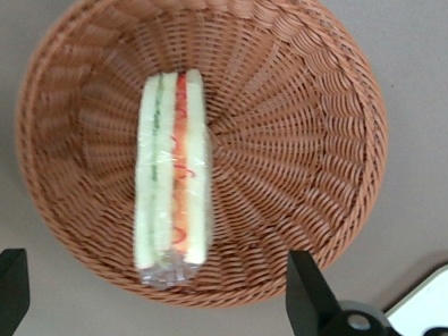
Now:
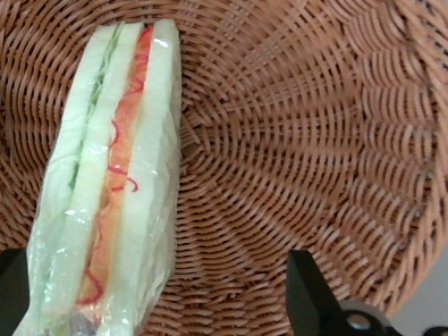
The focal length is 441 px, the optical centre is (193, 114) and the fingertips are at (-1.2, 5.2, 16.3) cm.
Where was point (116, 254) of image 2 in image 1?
[189, 213]
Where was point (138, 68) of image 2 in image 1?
[181, 102]
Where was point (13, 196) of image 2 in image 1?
[93, 197]
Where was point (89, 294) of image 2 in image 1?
[178, 238]
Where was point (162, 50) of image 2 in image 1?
[194, 89]
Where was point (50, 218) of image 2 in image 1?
[146, 199]
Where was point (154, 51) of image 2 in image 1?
[189, 91]
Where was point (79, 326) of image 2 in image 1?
[175, 256]
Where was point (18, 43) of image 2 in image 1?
[90, 92]
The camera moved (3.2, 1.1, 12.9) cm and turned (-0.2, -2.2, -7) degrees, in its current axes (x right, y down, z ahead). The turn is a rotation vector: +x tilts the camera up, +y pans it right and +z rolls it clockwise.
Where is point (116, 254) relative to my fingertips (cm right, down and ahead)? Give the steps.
In image 1: (189, 213)
Lens distortion: small
Corrected for the turn = (189, 213) rotated by (0.2, 2.2, 7) degrees = (194, 211)
Disparity in x = 194 − 116 = 78 px
Pixels from centre = 194 − 193 = 1 px
Depth = (focal length × move right − pixels from centre × move ahead) ÷ disparity = (441 × 3.2 − 1 × 12.9) ÷ 78 = (1411.2 − 12.9) ÷ 78 = 1398.3 ÷ 78 = 17.9 cm
Right of the camera = (x − centre x) × depth ÷ focal length = (116 − 193) × 17.9 ÷ 441 = -3.1 cm
Down from the camera = (y − centre y) × depth ÷ focal length = (254 − 114) × 17.9 ÷ 441 = 5.7 cm
Offset = (right, down, depth) − fingertips = (-3.1, 5.7, 17.9) − (-1.2, 5.2, 16.3) = (-1.9, 0.5, 1.6) cm
Between the fingers? maybe
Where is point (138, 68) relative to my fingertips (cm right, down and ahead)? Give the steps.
In image 1: (181, 102)
Lens distortion: small
Corrected for the turn = (181, 102) rotated by (0.2, 2.2, 7) degrees = (200, 100)
Disparity in x = 200 − 138 = 62 px
Pixels from centre = 200 − 193 = 7 px
Depth = (focal length × move right − pixels from centre × move ahead) ÷ disparity = (441 × 3.2 − 7 × 12.9) ÷ 62 = (1411.2 − 90.3) ÷ 62 = 1320.9 ÷ 62 = 21.3 cm
Right of the camera = (x − centre x) × depth ÷ focal length = (138 − 193) × 21.3 ÷ 441 = -2.7 cm
Down from the camera = (y − centre y) × depth ÷ focal length = (68 − 114) × 21.3 ÷ 441 = -2.2 cm
Offset = (right, down, depth) − fingertips = (-2.7, -2.2, 21.3) − (-1.2, 5.2, 16.3) = (-1.5, -7.4, 5.0) cm
Between the fingers? no
